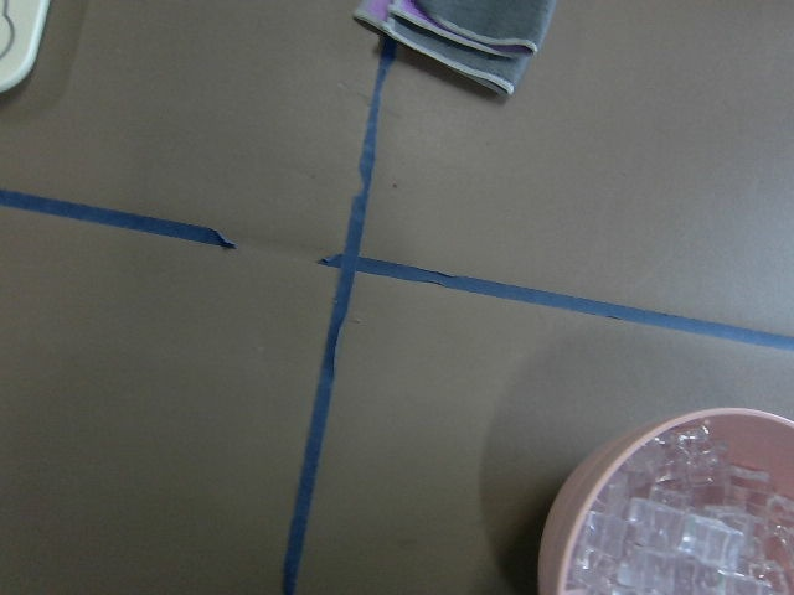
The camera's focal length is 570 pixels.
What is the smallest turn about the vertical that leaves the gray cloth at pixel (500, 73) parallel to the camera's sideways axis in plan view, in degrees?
approx. 10 deg

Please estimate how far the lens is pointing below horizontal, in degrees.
approx. 79 deg

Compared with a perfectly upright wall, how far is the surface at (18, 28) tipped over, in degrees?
approx. 82 deg

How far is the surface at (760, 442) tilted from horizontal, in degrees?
approx. 76 deg

